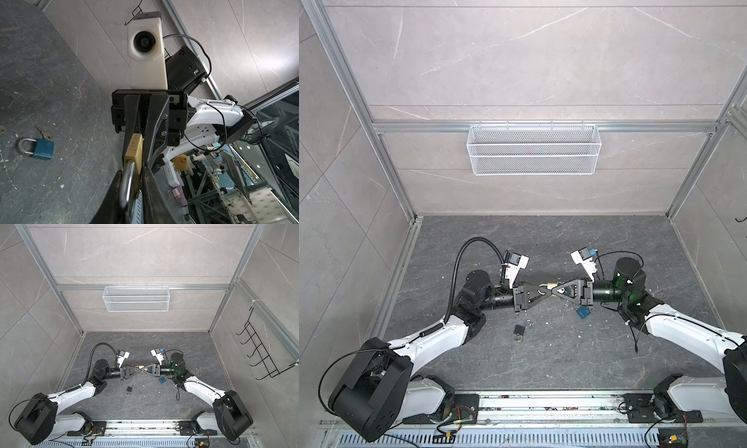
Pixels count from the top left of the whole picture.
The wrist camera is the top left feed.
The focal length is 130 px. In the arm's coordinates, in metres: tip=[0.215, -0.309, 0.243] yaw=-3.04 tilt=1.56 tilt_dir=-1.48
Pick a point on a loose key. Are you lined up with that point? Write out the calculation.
Loose key: at (44, 134)
Going straight down, the gripper lands at: (132, 178)
Gap right in the image ~ -0.060 m
Gap up in the image ~ 0.176 m
Image right, in the arm's axes = (cos(yaw), sin(yaw)) = (cos(-3.04), sin(-3.04)) = (-0.995, -0.101)
Image up, in the arm's axes = (-sin(yaw), cos(yaw)) = (0.101, -0.995)
Move = gap right * image right + gap up * image up = -0.060 * (-0.995, -0.101) + 0.176 * (0.101, -0.995) = (0.077, -0.169) m
Goal = tip + move = (0.215, -0.309) + (0.077, -0.169) = (0.292, -0.478) m
Distance to move = sqrt(0.077**2 + (-0.169)**2) = 0.186 m
Lined up (within 0.02 m)? 0.186 >= 0.02, so no
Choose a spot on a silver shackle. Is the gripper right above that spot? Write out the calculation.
Silver shackle: at (127, 186)
Going straight down, the gripper lands at: (132, 178)
Gap right in the image ~ -0.018 m
Gap up in the image ~ -0.018 m
Image right, in the arm's axes = (cos(yaw), sin(yaw)) = (cos(-3.04), sin(-3.04)) = (-0.995, -0.101)
Image up, in the arm's axes = (-sin(yaw), cos(yaw)) = (0.101, -0.995)
Move = gap right * image right + gap up * image up = -0.018 * (-0.995, -0.101) + (-0.018) * (0.101, -0.995) = (0.016, 0.020) m
Goal = tip + move = (0.215, -0.309) + (0.016, 0.020) = (0.231, -0.289) m
Distance to move = sqrt(0.016**2 + 0.020**2) = 0.026 m
Lined up (within 0.02 m)? 0.026 >= 0.02, so no
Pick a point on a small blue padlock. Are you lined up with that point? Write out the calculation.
Small blue padlock: at (41, 148)
Going straight down, the gripper lands at: (132, 178)
Gap right in the image ~ -0.044 m
Gap up in the image ~ 0.137 m
Image right, in the arm's axes = (cos(yaw), sin(yaw)) = (cos(-3.04), sin(-3.04)) = (-0.995, -0.101)
Image up, in the arm's axes = (-sin(yaw), cos(yaw)) = (0.101, -0.995)
Move = gap right * image right + gap up * image up = -0.044 * (-0.995, -0.101) + 0.137 * (0.101, -0.995) = (0.058, -0.132) m
Goal = tip + move = (0.215, -0.309) + (0.058, -0.132) = (0.273, -0.441) m
Distance to move = sqrt(0.058**2 + (-0.132)**2) = 0.144 m
Lined up (within 0.02 m)? 0.144 >= 0.02, so no
